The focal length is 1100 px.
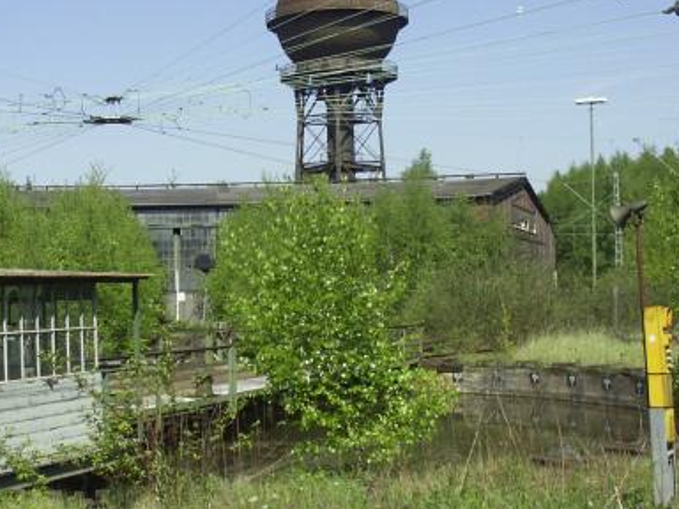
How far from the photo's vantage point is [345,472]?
1395 centimetres

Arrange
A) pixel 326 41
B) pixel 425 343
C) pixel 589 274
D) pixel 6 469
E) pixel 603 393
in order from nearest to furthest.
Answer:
1. pixel 6 469
2. pixel 603 393
3. pixel 425 343
4. pixel 326 41
5. pixel 589 274

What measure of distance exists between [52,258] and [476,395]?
1150 cm

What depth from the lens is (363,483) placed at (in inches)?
429

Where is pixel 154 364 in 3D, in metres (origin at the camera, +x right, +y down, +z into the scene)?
(-2.38, 1.42, 13.94)

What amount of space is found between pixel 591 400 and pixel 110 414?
1707 centimetres

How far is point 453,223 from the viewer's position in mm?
40262

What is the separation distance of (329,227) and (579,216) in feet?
161

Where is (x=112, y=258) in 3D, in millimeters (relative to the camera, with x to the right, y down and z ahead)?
(-6186, 120, 29431)

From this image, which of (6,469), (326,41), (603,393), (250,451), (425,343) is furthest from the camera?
(326,41)

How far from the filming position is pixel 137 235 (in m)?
31.6

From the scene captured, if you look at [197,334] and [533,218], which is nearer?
[197,334]

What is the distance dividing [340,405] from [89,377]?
3346mm

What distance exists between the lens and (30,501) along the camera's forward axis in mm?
11074

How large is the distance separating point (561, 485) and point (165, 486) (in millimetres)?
4940

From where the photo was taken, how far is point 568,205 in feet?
228

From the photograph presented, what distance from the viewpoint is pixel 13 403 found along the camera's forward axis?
12.7 m

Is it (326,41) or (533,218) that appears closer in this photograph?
(326,41)

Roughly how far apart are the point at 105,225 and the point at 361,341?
17053 mm

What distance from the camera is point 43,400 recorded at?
43.6 ft

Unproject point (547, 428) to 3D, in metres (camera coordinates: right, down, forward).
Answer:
(4.23, 3.58, 22.97)

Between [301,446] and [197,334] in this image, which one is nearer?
[301,446]

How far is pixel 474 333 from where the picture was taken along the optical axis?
111ft
